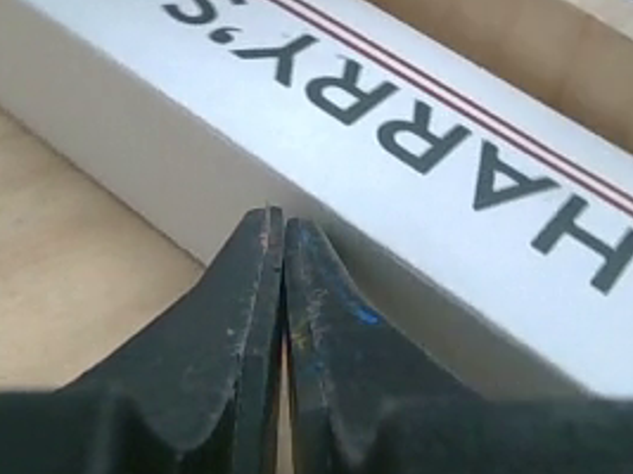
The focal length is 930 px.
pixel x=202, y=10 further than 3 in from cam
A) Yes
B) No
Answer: A
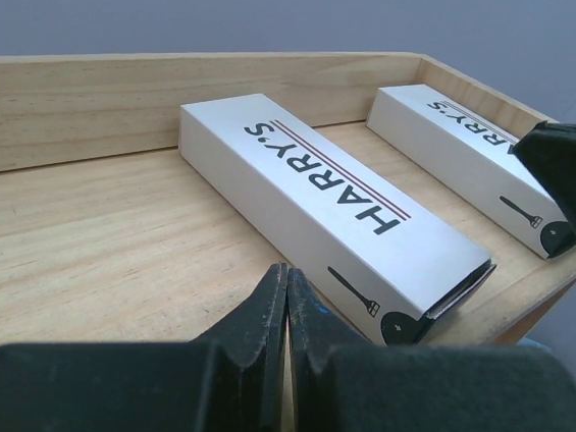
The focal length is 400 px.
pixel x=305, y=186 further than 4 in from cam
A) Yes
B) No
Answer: A
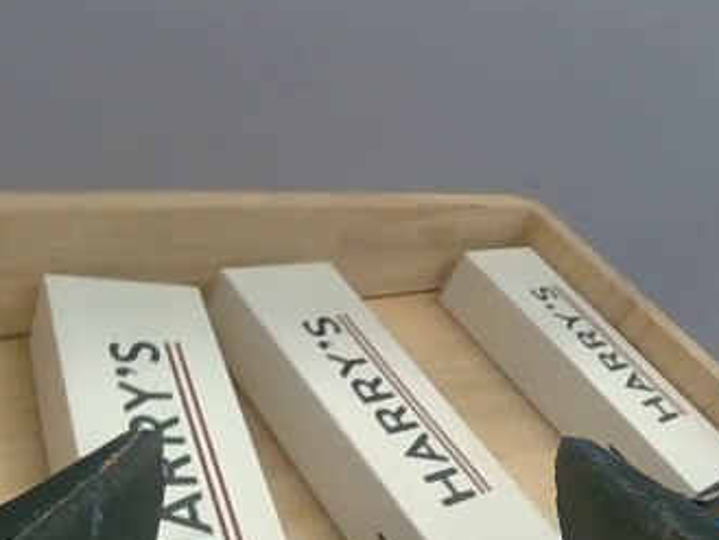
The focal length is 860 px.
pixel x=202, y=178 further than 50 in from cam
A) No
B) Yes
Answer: A
